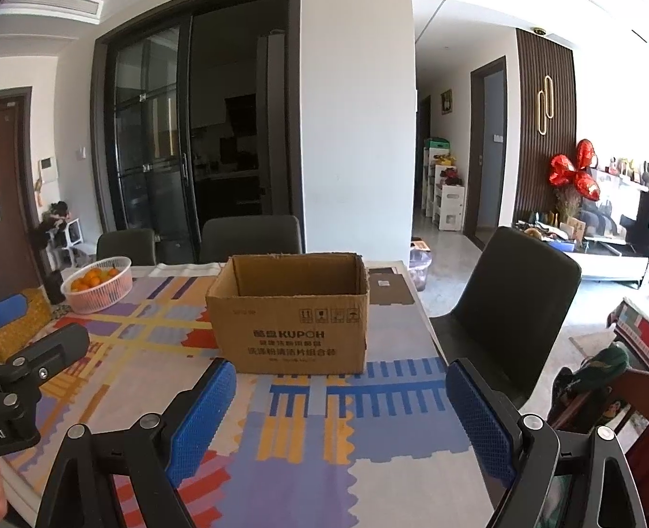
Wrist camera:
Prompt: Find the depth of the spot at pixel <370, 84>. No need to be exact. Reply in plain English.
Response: The distance between the lens and the spot at pixel <370, 84> is 1284mm.

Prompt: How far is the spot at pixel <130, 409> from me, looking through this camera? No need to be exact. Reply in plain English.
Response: The spot at pixel <130, 409> appears at a camera distance of 356mm.

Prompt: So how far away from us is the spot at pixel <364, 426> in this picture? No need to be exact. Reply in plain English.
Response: Looking through the camera, the spot at pixel <364, 426> is about 347mm away.

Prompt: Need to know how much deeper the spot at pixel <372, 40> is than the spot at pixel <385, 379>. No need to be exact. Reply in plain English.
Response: The camera's distance to the spot at pixel <372, 40> is greater than its distance to the spot at pixel <385, 379> by 749mm.

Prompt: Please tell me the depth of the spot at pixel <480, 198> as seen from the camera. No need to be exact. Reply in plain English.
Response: The range from the camera to the spot at pixel <480, 198> is 3250mm.

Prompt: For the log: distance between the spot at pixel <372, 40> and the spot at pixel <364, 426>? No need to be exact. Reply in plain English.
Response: Between the spot at pixel <372, 40> and the spot at pixel <364, 426>, the distance is 1619mm.

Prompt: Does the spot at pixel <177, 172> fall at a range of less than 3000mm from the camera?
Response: Yes.

